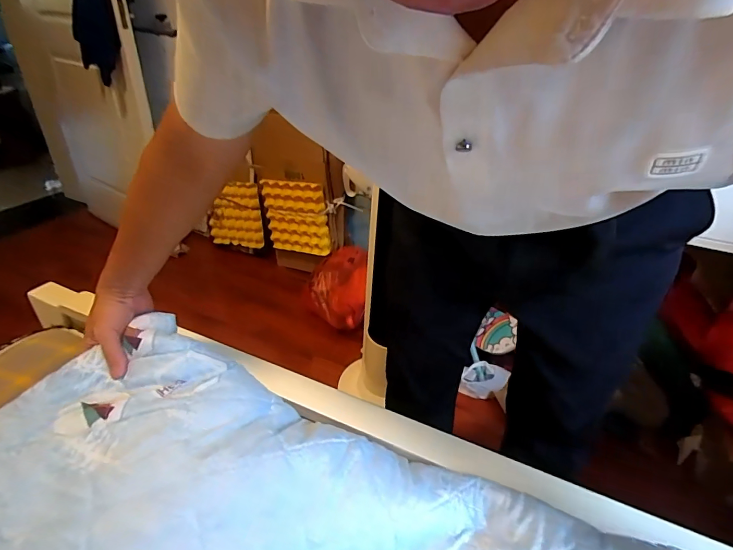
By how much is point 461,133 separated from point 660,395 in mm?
1271

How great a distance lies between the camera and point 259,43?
0.834ft

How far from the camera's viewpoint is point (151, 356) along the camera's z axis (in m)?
0.546

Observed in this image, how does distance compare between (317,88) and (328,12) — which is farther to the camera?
(317,88)

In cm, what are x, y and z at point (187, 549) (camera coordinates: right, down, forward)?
(-17.7, 27.1, 40.8)

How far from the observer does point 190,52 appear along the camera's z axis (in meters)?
0.322

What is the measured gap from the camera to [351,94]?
290 millimetres

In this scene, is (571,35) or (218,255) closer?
(571,35)

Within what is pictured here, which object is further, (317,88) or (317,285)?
(317,285)

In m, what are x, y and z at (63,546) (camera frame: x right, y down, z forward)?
(-0.301, 0.269, 0.410)

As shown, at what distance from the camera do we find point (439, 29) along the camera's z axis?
0.200 m

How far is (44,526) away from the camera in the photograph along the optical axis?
42.2 cm

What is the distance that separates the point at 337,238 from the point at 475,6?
149.2 centimetres

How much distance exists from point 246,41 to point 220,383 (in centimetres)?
41.6

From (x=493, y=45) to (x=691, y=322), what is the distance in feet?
4.193

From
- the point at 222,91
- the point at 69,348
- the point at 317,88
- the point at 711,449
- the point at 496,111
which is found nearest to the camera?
the point at 496,111

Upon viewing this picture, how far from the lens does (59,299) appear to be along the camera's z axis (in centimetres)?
84.6

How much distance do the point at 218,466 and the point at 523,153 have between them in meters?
0.428

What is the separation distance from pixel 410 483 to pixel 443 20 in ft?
1.579

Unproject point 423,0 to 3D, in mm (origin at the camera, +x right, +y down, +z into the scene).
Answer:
(27, -129, 194)

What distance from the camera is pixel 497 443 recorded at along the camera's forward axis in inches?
45.95

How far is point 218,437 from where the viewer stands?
48.5cm

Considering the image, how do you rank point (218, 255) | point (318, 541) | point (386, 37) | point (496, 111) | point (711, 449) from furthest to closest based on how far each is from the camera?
point (218, 255)
point (711, 449)
point (318, 541)
point (496, 111)
point (386, 37)
